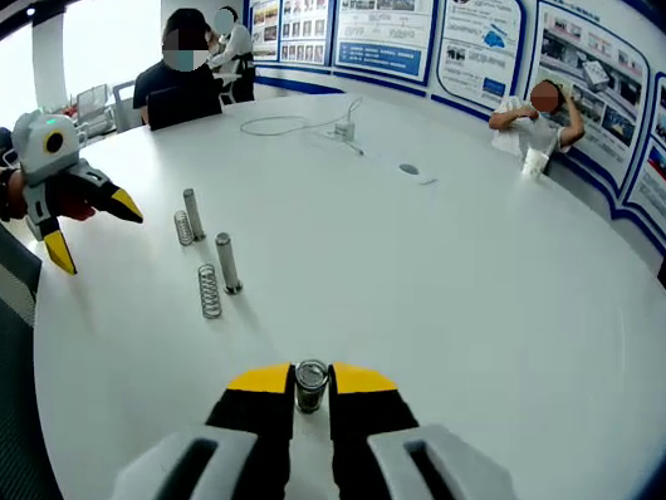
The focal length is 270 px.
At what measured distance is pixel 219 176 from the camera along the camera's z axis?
364 millimetres

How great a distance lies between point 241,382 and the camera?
3.15 inches

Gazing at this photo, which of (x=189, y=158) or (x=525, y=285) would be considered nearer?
(x=525, y=285)

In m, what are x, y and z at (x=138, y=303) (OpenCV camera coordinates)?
(-0.171, 0.050, 0.186)

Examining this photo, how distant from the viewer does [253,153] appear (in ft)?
1.437

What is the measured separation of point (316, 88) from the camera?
282.5 cm

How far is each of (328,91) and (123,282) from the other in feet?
10.336

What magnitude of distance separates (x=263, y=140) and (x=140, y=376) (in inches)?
18.96

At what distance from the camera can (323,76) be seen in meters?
2.630

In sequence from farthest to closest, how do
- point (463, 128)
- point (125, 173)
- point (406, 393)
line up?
point (463, 128) > point (125, 173) > point (406, 393)

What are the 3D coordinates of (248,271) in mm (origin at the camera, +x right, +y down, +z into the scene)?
(-78, 21, 234)

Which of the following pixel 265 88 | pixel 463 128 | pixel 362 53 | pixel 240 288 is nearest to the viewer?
pixel 240 288

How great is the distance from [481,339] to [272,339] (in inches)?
7.12

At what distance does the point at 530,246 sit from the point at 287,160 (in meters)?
0.423

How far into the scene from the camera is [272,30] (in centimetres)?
281.7

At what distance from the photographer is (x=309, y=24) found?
2331mm

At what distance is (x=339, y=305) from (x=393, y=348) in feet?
0.189

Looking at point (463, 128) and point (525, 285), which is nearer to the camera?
point (525, 285)

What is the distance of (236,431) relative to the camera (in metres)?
0.052

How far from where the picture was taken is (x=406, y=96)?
2.048 m

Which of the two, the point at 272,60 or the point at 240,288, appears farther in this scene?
the point at 272,60

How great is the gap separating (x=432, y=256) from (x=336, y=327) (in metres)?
0.142

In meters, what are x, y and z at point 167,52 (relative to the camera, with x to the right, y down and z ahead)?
(-0.625, -0.768, 0.657)
